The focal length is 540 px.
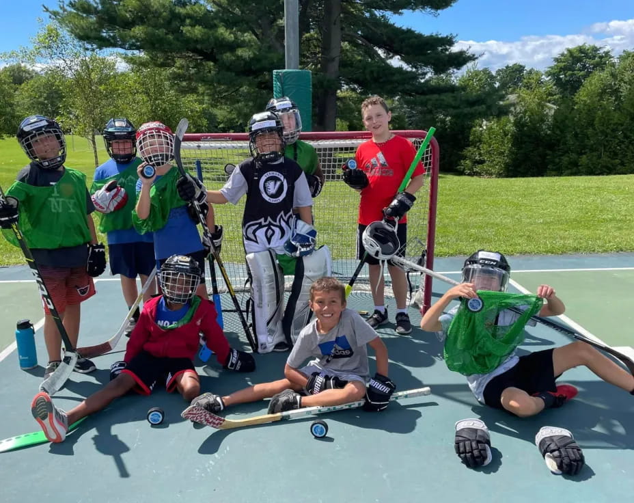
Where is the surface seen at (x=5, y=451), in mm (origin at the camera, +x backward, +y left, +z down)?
(-2764, 1601, 1028)

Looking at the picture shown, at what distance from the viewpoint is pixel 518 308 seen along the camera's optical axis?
2936 millimetres

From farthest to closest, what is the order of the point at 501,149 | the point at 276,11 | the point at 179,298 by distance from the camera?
the point at 501,149
the point at 276,11
the point at 179,298

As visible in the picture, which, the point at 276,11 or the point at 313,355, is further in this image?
the point at 276,11

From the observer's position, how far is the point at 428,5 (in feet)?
48.8

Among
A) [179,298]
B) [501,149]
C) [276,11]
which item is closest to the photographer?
[179,298]

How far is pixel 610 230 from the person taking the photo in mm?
8164

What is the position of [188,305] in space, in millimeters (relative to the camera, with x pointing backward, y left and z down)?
(-3375, 809, 341)

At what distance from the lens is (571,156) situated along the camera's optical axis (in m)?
17.8

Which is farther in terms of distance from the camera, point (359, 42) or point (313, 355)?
point (359, 42)

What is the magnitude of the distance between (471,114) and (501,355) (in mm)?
13736

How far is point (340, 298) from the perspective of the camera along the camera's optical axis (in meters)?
3.04

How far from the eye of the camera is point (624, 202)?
10516 mm

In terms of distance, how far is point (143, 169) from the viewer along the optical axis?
3.35 metres

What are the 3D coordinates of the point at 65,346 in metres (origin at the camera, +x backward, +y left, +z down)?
(-3.41, 1.60, 0.60)

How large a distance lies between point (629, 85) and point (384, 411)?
26045 mm

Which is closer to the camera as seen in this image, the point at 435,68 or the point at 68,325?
the point at 68,325

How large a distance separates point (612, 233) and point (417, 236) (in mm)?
4478

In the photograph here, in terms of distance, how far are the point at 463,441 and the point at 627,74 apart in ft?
109

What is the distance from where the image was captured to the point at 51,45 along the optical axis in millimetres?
16953

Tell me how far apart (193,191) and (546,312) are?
7.24 feet

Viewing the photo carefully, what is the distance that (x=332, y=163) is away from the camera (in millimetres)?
5289

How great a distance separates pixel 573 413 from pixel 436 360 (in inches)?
38.6
